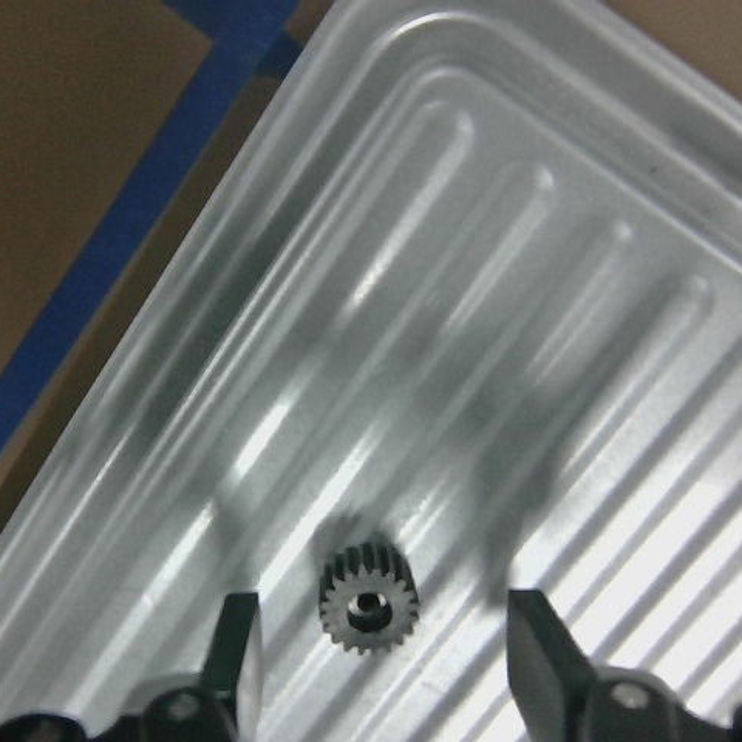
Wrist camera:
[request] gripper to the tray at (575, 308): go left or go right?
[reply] Going by the photo, right.
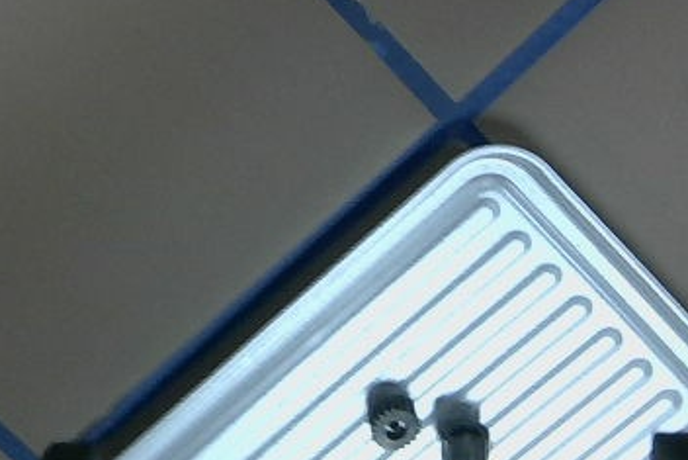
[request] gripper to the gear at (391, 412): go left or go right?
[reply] Going by the photo, right.
